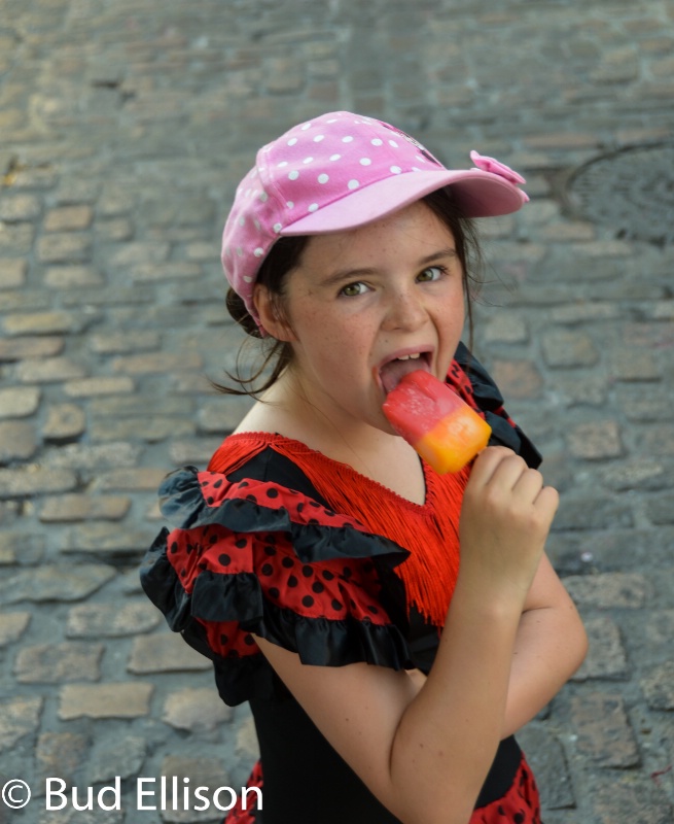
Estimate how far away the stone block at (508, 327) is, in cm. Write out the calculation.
Endpoints: (484, 329), (527, 329)
True size ≈ 19.8 cm
Apparent size = 527 − 484 = 43 px
Focal length ≈ 1080 px
Distance = focal length × true size ÷ apparent size = 1080 × 19.8 ÷ 43 = 497.3 cm
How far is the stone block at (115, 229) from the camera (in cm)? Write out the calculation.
Endpoints: (95, 231), (131, 225)
True size ≈ 20.2 cm
Apparent size = √((131 − 95)² + (231 − 225)²) = 36 px
Distance = focal length × true size ÷ apparent size = 1080 × 20.2 ÷ 36 = 606.0 cm
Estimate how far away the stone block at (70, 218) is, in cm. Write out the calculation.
Endpoints: (44, 220), (91, 216)
True size ≈ 26.4 cm
Apparent size = √((91 − 44)² + (220 − 216)²) = 47 px
Distance = focal length × true size ÷ apparent size = 1080 × 26.4 ÷ 47 = 606.6 cm
